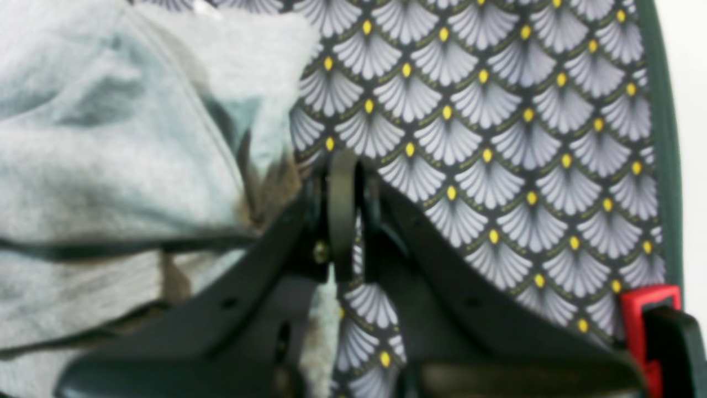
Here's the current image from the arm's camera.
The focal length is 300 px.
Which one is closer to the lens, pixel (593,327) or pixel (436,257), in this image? Pixel (436,257)
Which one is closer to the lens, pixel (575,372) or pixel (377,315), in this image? Pixel (575,372)
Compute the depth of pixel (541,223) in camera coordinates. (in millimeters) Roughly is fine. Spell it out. One hundred forty-nine millimetres
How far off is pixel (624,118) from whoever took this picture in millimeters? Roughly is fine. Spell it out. One hundred fifty-five millimetres
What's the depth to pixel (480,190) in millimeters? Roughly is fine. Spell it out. One hundred forty-nine millimetres
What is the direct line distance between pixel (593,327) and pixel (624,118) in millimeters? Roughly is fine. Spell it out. One hundred eight millimetres
